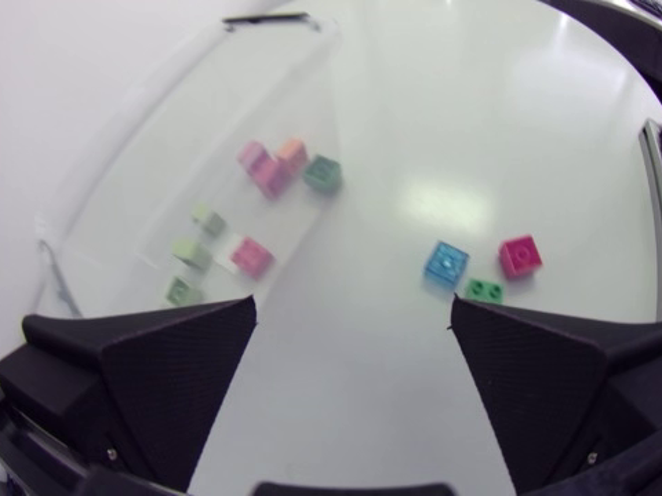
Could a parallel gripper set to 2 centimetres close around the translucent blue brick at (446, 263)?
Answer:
no
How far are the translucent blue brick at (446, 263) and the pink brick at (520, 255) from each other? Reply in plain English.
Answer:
Around 7 centimetres, point to point.
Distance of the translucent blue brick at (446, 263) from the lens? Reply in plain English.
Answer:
It's roughly 27 centimetres from the lens.
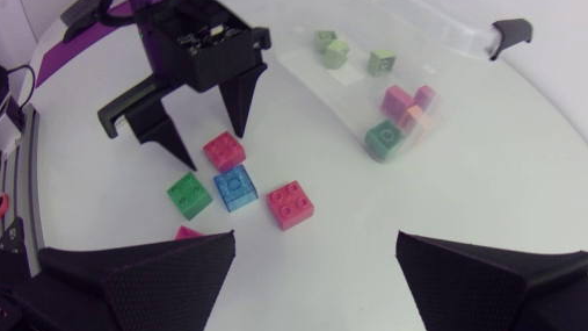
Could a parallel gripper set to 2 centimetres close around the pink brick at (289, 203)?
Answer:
no
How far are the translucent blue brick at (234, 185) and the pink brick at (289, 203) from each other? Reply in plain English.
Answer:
Around 5 centimetres, point to point.
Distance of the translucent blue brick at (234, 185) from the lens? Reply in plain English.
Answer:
It's roughly 23 centimetres from the lens.
